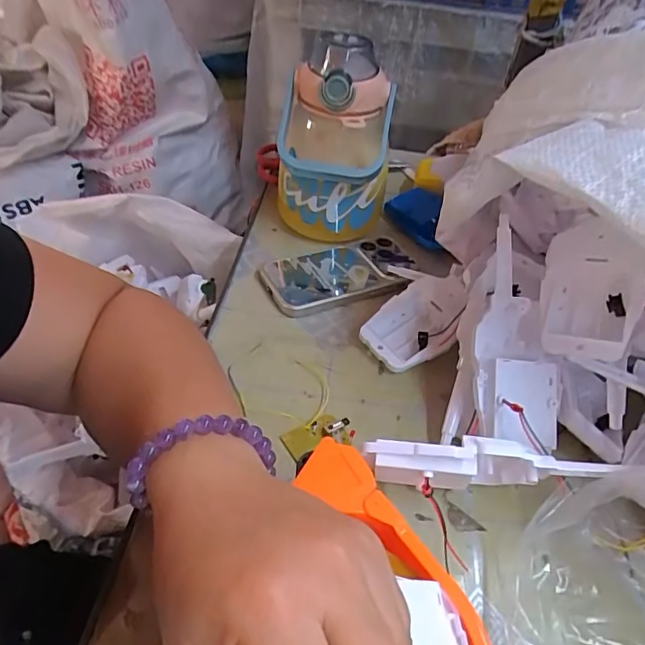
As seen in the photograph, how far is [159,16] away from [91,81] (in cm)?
13.9

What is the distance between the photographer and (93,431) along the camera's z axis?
307 mm

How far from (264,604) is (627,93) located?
0.32 m

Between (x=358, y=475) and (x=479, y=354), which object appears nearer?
(x=358, y=475)

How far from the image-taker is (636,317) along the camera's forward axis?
32.6cm

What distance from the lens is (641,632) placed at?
28.0 centimetres

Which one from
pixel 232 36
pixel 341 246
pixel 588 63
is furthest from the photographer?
pixel 232 36

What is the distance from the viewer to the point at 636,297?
0.33 metres

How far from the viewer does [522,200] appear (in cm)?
44.6

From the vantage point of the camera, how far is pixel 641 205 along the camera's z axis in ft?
0.82

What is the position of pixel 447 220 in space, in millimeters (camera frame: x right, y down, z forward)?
(90, -74, 371)

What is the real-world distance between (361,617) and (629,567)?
0.24 metres

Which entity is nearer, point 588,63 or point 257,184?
point 588,63

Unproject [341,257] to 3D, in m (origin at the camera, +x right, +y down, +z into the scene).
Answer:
(0.020, -0.067, 0.528)

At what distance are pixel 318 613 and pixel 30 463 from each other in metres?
0.37

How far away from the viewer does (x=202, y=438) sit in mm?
221

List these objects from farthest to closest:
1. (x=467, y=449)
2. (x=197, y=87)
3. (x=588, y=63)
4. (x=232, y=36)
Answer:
(x=232, y=36), (x=197, y=87), (x=588, y=63), (x=467, y=449)

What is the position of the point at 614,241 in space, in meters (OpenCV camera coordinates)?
(0.194, -0.054, 0.342)

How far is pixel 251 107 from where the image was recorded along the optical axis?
908 millimetres

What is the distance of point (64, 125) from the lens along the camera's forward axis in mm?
754

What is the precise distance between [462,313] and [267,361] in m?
0.16

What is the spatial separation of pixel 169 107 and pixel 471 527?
2.564 feet

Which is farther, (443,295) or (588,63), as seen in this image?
(443,295)
